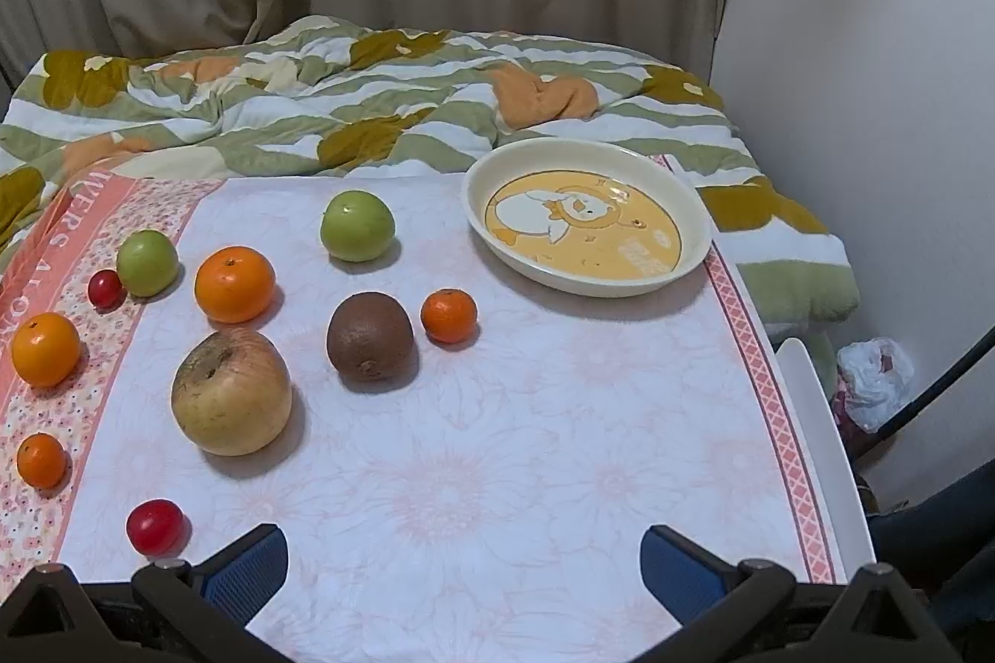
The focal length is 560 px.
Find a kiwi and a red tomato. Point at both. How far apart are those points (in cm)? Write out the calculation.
Kiwi: at (371, 338), depth ≈ 32.5 cm
Red tomato: at (157, 523), depth ≈ 26.8 cm
Difference in the image plane ≈ 15.5 cm
Depth difference = 32.5 - 26.8 = 5.7 cm
Total distance = √(difference in the image plane² + depth difference²) = √(15.5² + 5.7²) = 16.5 cm
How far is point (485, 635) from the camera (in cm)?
26.0
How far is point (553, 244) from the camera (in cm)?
42.1
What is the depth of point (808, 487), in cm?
29.1
